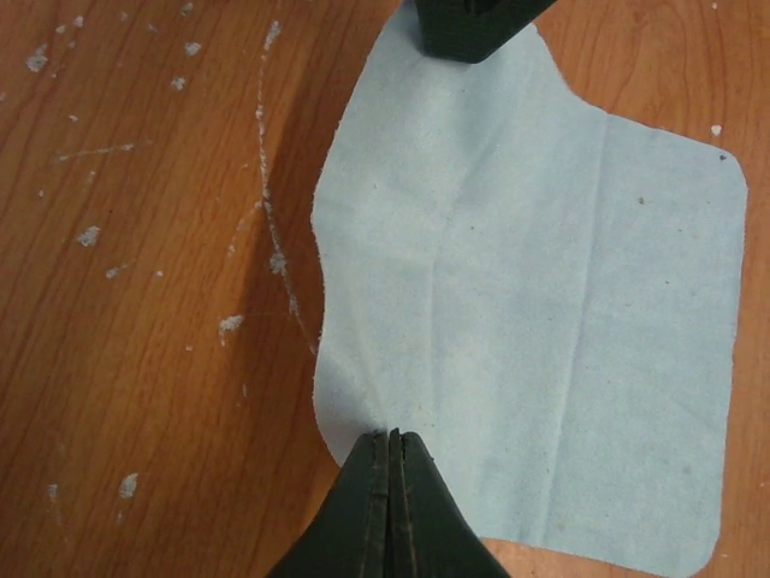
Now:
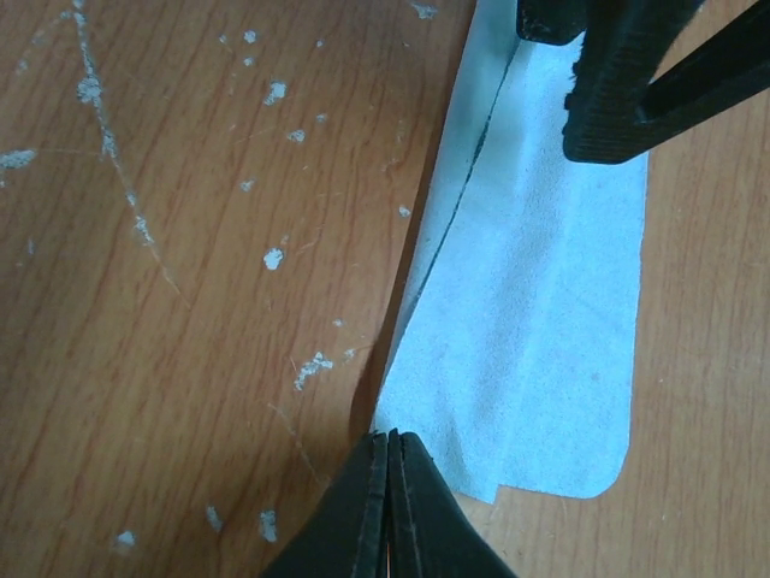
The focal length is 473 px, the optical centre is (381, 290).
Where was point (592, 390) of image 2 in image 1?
[684, 481]
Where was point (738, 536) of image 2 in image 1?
out of view
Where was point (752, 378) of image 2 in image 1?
out of view
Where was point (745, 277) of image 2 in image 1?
out of view
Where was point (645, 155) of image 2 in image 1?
[739, 262]
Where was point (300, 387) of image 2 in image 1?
hidden
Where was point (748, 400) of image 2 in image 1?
out of view
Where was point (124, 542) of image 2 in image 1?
out of view
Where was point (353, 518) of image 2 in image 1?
on the gripper
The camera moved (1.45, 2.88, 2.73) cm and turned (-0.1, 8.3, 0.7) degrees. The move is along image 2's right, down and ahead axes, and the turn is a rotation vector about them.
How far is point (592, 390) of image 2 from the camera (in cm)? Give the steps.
Match in image 1: (684, 481)
Lens distortion: small
Without the rotation = (684, 481) rotated by (0.1, -8.3, -0.7) degrees = (597, 463)
Shift in y = 463 - 390 = 73 px
Pixels from centre = 463 - 290 = 173 px
Depth = (focal length × move down - pixels from centre × move ahead) / shift = (473 × 2.88 - 173 × 2.73) / 73 = (1362.24 - 472.29) / 73 = 889.95 / 73 = 12.2 cm
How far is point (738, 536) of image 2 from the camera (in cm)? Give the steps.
Match in image 1: out of view, so can't triangulate
Depth ≈ 12.5 cm
